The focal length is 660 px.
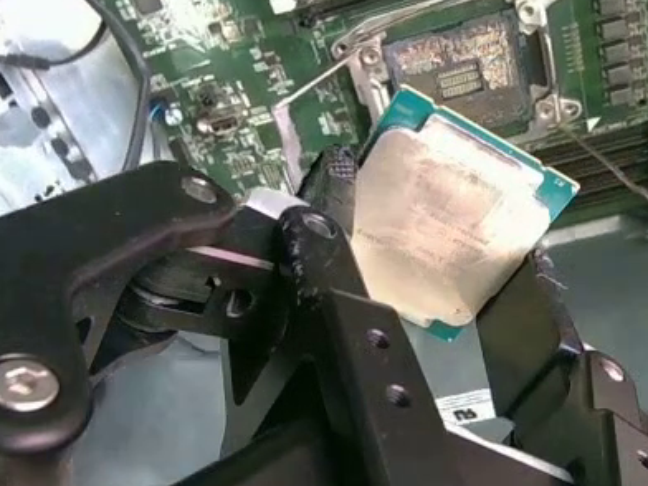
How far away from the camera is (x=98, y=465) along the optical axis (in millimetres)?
305

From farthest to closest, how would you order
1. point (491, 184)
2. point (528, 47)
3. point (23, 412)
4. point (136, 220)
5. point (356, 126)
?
1. point (356, 126)
2. point (528, 47)
3. point (491, 184)
4. point (136, 220)
5. point (23, 412)

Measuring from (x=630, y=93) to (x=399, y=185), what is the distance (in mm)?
200

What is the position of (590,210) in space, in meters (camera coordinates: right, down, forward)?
(0.136, -0.017, 0.324)

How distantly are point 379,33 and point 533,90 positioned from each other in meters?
0.074

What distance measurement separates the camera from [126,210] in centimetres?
9.4

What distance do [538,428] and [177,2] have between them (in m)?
0.248

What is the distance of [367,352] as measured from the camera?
8.2 centimetres

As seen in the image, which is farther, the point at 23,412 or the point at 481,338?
the point at 481,338

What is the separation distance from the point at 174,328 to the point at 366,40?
0.707ft

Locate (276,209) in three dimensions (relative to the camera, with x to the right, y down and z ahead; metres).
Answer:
(-0.008, -0.006, 0.124)

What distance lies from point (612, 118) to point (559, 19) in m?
0.055

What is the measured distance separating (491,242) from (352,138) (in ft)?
0.609

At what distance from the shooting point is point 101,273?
3.27 inches

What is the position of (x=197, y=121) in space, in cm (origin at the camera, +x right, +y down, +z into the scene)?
(-5.9, -5.7, 32.0)

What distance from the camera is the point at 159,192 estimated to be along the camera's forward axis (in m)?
0.101

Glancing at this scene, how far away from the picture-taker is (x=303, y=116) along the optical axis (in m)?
0.315

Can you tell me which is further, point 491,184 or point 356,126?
point 356,126

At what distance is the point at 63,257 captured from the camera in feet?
0.263

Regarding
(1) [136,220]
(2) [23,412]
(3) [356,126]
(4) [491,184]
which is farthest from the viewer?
(3) [356,126]

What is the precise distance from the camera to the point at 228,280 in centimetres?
10.6

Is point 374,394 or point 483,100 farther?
point 483,100

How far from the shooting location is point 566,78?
0.291 meters
